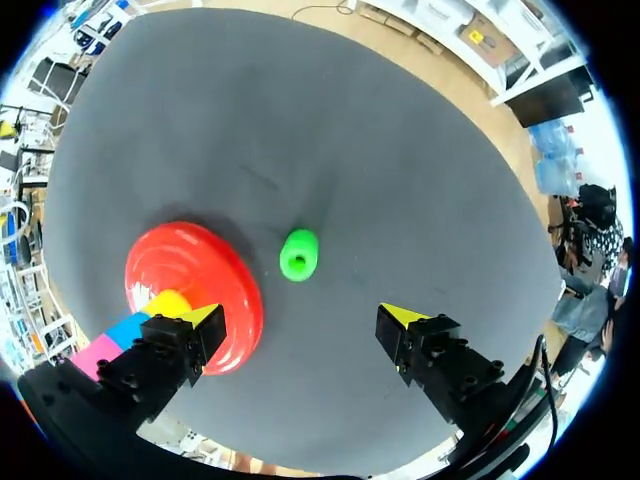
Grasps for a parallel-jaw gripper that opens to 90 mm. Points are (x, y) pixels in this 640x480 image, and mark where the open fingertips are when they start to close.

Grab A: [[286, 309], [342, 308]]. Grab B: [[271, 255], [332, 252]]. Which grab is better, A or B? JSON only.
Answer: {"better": "B", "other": "misses"}

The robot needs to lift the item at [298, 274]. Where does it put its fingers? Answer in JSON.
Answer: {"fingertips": [[272, 242], [329, 260]]}

